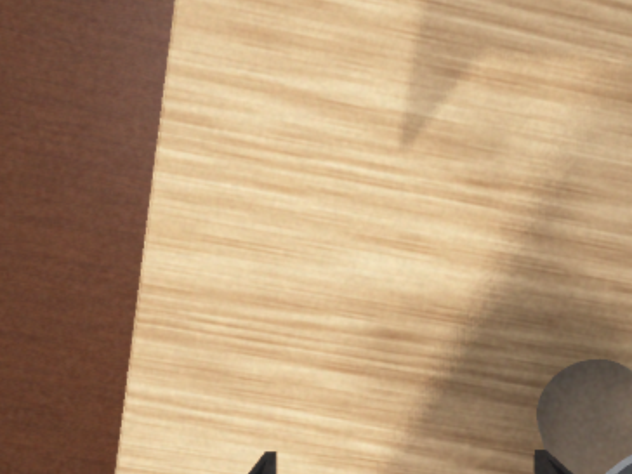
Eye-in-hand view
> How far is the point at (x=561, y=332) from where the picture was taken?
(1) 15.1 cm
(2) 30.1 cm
2
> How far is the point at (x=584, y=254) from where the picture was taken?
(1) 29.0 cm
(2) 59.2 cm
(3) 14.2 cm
1
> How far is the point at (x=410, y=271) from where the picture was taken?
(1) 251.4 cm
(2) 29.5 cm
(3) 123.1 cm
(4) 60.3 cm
2
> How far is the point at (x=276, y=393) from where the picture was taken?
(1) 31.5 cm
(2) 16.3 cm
1
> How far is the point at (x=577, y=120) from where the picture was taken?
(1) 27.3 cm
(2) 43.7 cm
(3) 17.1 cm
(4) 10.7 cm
1
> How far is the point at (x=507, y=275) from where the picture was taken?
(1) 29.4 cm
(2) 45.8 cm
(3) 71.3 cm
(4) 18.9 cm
1
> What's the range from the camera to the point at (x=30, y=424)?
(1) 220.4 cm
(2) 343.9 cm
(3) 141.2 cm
3
